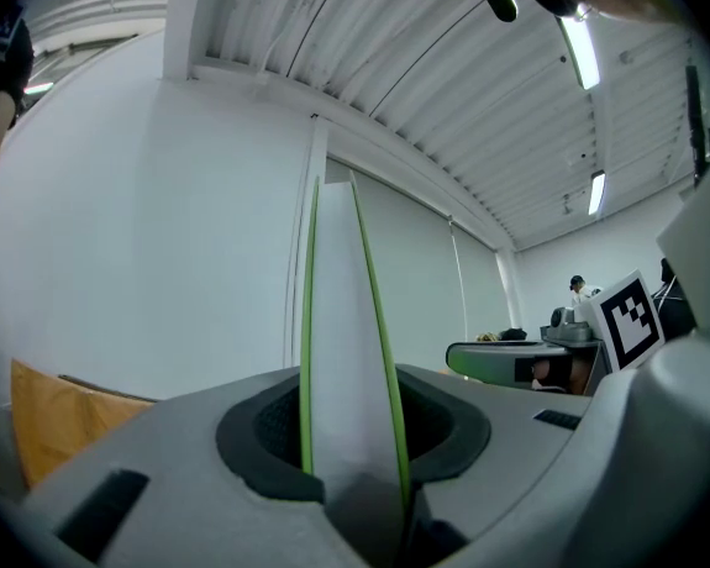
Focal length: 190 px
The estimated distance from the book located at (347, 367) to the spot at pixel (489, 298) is 2.893 m.
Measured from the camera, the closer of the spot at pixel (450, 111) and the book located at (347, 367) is the book located at (347, 367).
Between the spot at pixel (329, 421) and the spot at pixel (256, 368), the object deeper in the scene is the spot at pixel (256, 368).
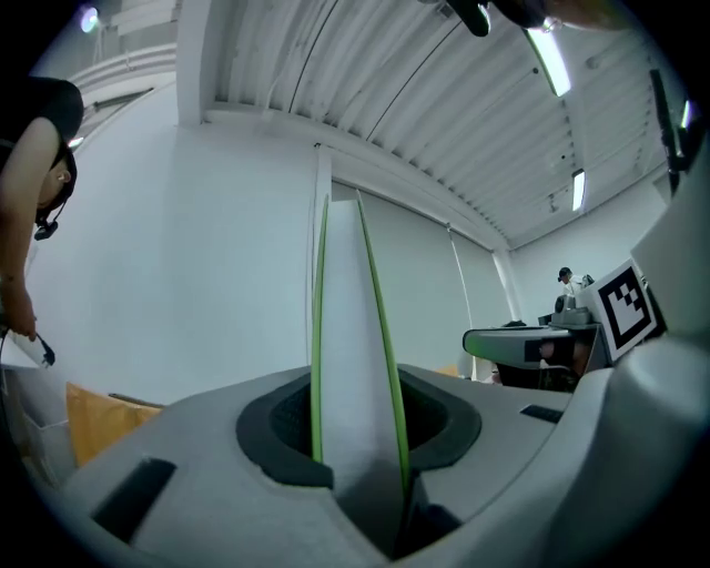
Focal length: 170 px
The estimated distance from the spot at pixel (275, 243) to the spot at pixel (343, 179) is 0.922 m.
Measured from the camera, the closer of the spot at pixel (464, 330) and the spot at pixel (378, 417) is the spot at pixel (378, 417).
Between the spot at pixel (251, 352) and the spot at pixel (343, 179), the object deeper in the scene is the spot at pixel (343, 179).
